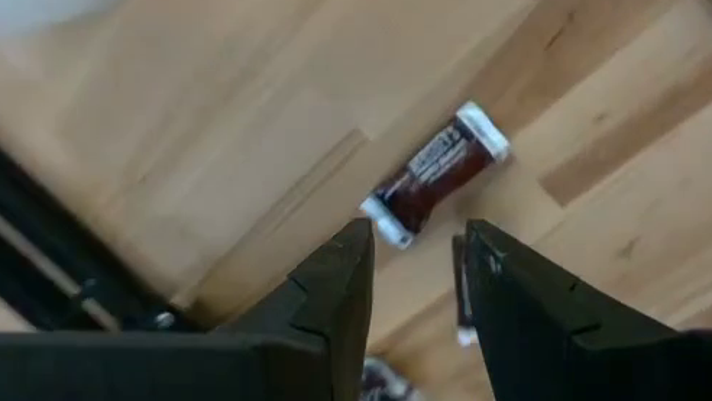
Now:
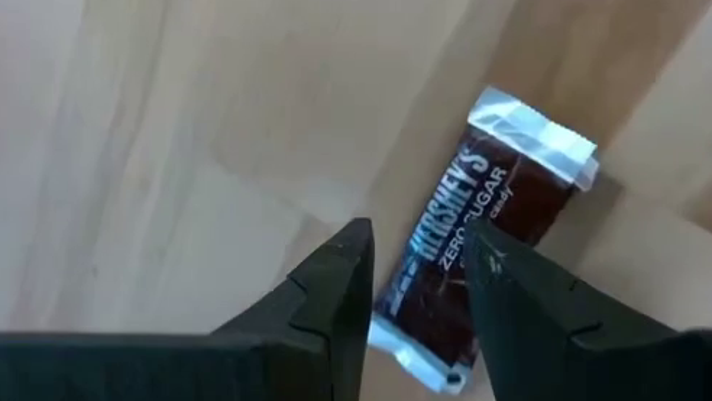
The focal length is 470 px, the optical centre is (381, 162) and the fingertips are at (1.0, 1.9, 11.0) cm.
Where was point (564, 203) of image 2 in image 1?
[488, 164]
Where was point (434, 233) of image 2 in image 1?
[423, 161]
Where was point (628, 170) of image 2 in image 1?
[519, 151]
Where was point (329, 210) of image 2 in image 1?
[368, 126]
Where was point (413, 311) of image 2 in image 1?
[397, 199]
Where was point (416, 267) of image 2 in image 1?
[407, 176]
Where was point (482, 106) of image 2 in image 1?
[465, 109]
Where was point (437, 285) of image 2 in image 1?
[415, 188]
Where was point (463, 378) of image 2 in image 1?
[410, 240]
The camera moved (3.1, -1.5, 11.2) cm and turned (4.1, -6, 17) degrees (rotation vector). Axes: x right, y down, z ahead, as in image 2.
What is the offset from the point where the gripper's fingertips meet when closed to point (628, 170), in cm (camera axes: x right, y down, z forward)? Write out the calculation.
In image 1: (519, 151)
Lens distortion: small
Without the rotation = (519, 151) rotated by (-4.1, 6, -17) degrees = (569, 136)
Disparity in x = 569 - 628 = -59 px
Pixels from centre = 569 - 381 = 188 px
Depth = (focal length * move right - pixels from centre * move ahead) / disparity = (470 * 3.1 - 188 * 11.2) / (-59) = (1457 - 2105.6) / (-59) = -648.6 / (-59) = 11.0 cm
Right of the camera = (x - centre x) * depth / focal length = (628 - 381) * 11.0 / 470 = 5.8 cm
Down from the camera = (y - centre y) * depth / focal length = (170 - 162) * 11.0 / 470 = 0.2 cm
Offset = (right, down, depth) - fingertips = (5.8, 0.2, 11.0) - (1.0, 1.9, 11.0) = (4.8, -1.7, 0.0) cm
Between the fingers? maybe
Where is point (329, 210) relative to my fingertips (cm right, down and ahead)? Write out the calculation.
In image 1: (368, 126)
Lens distortion: small
Without the rotation = (368, 126) rotated by (-4.1, 6, -17) degrees = (412, 157)
Disparity in x = 412 - 329 = 83 px
Pixels from centre = 412 - 381 = 31 px
Depth = (focal length * move right - pixels from centre * move ahead) / disparity = (470 * 3.1 - 31 * 11.2) / 83 = (1457 - 347.2) / 83 = 1109.8 / 83 = 13.4 cm
Right of the camera = (x - centre x) * depth / focal length = (329 - 381) * 13.4 / 470 = -1.5 cm
Down from the camera = (y - centre y) * depth / focal length = (210 - 162) * 13.4 / 470 = 1.4 cm
Offset = (right, down, depth) - fingertips = (-1.5, 1.4, 13.4) - (1.0, 1.9, 11.0) = (-2.5, -0.5, 2.4) cm
Between the fingers? no
